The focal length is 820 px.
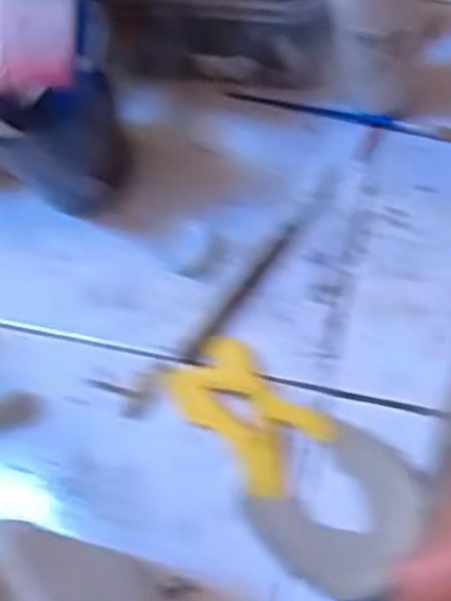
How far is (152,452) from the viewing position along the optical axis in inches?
19.46

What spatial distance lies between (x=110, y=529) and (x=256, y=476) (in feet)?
0.28

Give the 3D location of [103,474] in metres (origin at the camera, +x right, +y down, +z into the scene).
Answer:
(-0.066, 0.095, 0.495)

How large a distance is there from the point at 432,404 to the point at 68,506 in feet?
0.69

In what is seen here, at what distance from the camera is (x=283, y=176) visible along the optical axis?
0.54 meters

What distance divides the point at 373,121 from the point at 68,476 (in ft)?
0.94

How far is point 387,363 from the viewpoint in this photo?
0.48m

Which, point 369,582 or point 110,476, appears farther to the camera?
point 110,476

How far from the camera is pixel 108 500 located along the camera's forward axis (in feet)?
1.61

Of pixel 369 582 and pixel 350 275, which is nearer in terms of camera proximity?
pixel 369 582

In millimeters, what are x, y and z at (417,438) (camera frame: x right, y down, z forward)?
(107, 76, 461)

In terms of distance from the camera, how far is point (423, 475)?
0.45 m

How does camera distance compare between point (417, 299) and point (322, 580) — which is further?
point (417, 299)

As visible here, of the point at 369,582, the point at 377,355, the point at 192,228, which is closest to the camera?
the point at 369,582

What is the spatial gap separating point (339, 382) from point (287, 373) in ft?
0.10

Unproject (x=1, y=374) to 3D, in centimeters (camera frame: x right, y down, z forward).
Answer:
(-13.0, 4.1, 52.5)

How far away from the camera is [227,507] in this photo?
18.74 inches

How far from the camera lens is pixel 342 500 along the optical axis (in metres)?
0.46

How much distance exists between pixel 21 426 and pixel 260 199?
195 millimetres

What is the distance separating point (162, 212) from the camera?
1.779ft

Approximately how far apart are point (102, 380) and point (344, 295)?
5.97 inches

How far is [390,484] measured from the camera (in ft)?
1.49

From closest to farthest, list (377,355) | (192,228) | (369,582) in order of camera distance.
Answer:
(369,582), (377,355), (192,228)
